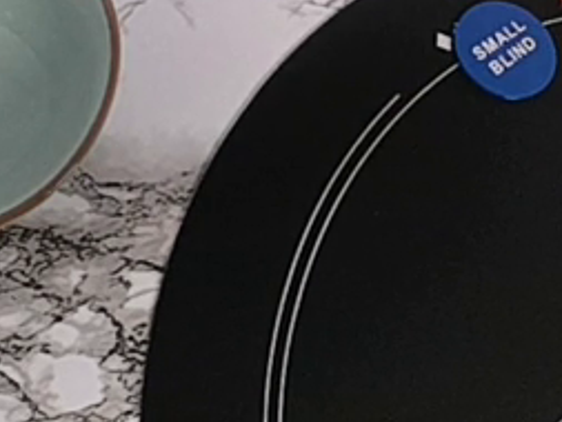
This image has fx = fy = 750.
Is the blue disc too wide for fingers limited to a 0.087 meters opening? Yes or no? no
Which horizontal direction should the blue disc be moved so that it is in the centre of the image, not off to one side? left
